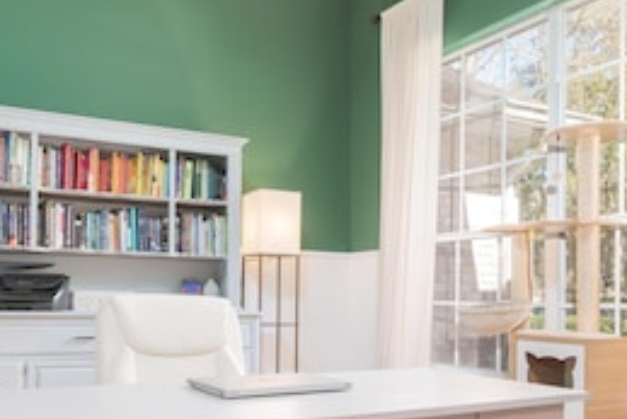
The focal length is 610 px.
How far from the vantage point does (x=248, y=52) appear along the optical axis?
4.01 meters

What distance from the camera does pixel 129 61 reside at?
11.6 ft

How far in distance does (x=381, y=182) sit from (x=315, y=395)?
271 cm

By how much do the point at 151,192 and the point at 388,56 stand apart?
5.57ft

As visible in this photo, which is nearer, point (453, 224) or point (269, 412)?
point (269, 412)

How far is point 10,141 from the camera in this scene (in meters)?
2.90

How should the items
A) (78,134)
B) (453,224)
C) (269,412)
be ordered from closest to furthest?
(269,412) → (78,134) → (453,224)

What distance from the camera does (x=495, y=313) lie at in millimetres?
2559

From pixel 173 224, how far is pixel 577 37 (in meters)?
2.14

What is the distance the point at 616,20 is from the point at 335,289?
2159 millimetres

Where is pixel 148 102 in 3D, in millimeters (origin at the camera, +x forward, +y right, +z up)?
(3580, -976, 589)

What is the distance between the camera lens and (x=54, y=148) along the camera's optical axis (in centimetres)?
306

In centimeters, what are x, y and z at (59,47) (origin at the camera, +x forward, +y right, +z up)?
(333, -139, 85)

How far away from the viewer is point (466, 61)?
3.67 m

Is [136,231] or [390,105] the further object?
[390,105]

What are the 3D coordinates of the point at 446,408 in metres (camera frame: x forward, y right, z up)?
(1.24, 0.27, -0.41)

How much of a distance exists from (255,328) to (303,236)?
936mm

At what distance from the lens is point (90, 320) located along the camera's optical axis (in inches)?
109

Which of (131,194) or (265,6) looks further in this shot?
(265,6)

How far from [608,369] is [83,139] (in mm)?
2579

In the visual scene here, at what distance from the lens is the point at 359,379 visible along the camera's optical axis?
1.64m

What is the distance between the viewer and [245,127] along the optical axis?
12.9 ft

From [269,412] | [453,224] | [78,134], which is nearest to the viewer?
[269,412]
